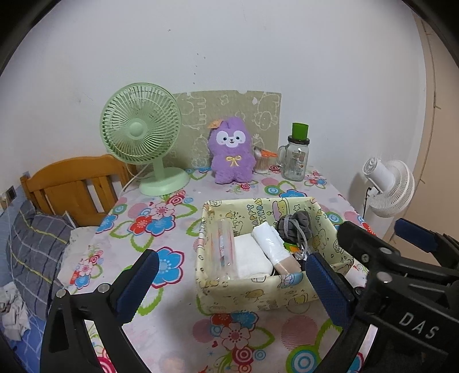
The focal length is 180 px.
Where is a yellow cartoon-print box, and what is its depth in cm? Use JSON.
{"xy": [290, 290], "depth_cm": 18.3}
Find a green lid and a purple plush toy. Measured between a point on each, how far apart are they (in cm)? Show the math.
Green lid: at (298, 128), depth ≈ 47.3 cm
Purple plush toy: at (230, 140), depth ≈ 51.6 cm
Gap across the image ≈ 20.8 cm
Depth gap = 51.6 - 47.3 = 4.3 cm
Total distance = sqrt(gap across the image^2 + depth gap^2) = sqrt(20.8^2 + 4.3^2) = 21.2 cm
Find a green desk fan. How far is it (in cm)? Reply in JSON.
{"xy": [140, 119], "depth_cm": 33.3}
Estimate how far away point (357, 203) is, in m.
0.830
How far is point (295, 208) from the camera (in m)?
0.299
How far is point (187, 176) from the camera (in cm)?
56.9
